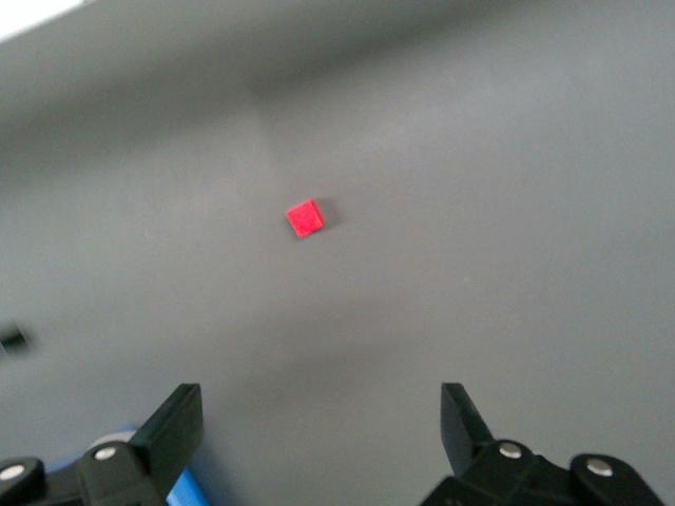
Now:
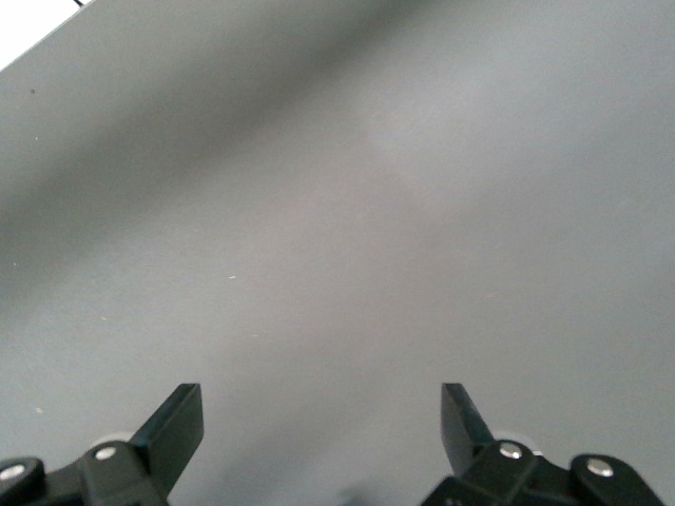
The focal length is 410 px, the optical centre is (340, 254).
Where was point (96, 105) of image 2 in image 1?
[77, 86]
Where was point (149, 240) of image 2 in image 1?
[92, 196]
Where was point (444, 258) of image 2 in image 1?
[304, 279]
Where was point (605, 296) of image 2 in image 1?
[426, 351]
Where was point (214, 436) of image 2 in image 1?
[104, 350]
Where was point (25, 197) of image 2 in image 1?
[14, 138]
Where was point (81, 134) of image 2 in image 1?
[62, 104]
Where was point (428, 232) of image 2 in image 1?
[297, 255]
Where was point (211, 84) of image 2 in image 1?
[163, 94]
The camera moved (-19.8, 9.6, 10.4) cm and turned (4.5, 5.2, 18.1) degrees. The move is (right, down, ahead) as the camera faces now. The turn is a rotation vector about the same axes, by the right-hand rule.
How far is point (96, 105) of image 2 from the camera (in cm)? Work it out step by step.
In image 1: (77, 86)
Lens distortion: small
Without the rotation = (77, 86) rotated by (-4.5, -5.2, -18.1) degrees = (-9, 211)
Shift in y = 211 - 105 = 106 px
Pixels from centre = 211 - 254 = -43 px
Depth = (focal length * move down - pixels from centre * move ahead) / shift = (410 * 9.6 - (-43) * 10.4) / 106 = (3936 - (-447.2)) / 106 = 4383.2 / 106 = 41.4 cm
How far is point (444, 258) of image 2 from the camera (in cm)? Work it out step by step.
In image 1: (304, 279)
Lens distortion: small
Without the rotation = (304, 279) rotated by (-4.5, -5.2, -18.1) degrees = (281, 328)
Shift in x = 281 - 444 = -163 px
Pixels from centre = 281 - 340 = -59 px
Depth = (focal length * move right - pixels from centre * move ahead) / shift = (410 * (-19.8) - (-59) * 10.4) / (-163) = (-8118 - (-613.6)) / (-163) = -7504.4 / (-163) = 46.0 cm
